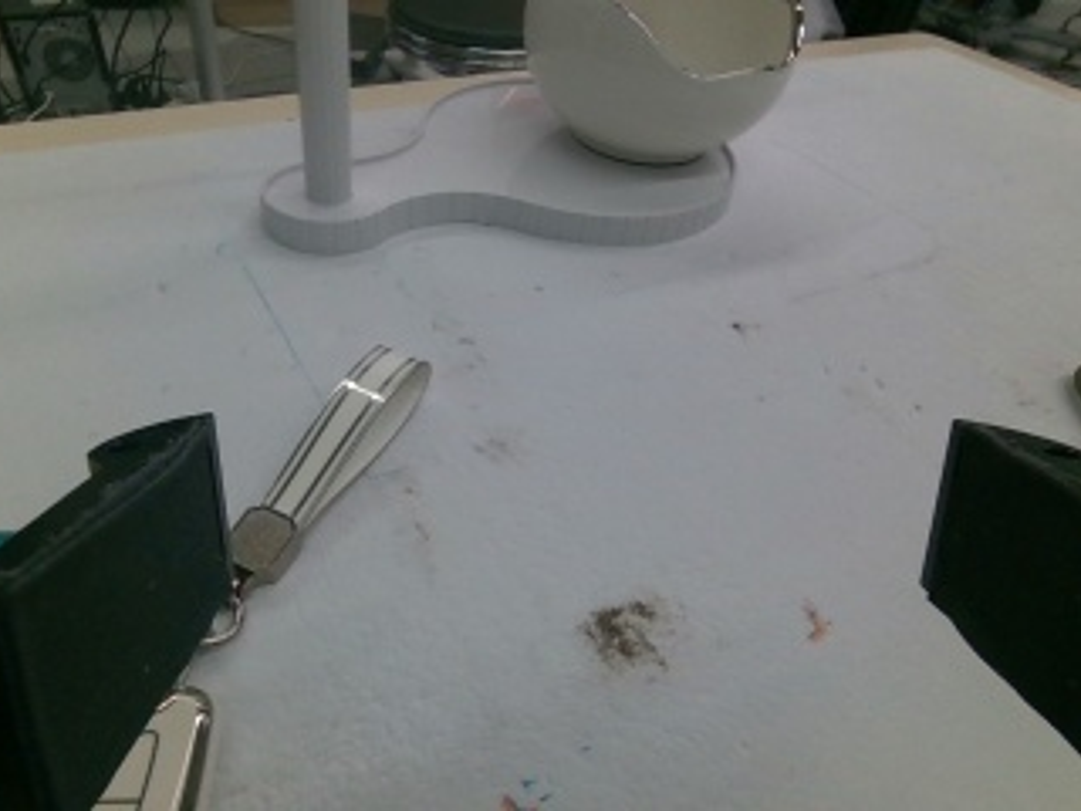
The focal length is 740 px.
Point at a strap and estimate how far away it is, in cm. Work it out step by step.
Position in the image: (342, 434)
Edge pixels: (238, 582), (408, 355)
Size in pixels = √((408 - 238)² + (582 - 355)²) = 284 px
True size ≈ 8.6 cm
Distance = focal length · true size / size in pixels = 740 · 8.6 / 284 = 22.4 cm
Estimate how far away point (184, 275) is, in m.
0.29
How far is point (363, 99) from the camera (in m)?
0.48
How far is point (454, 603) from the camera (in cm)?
19.7
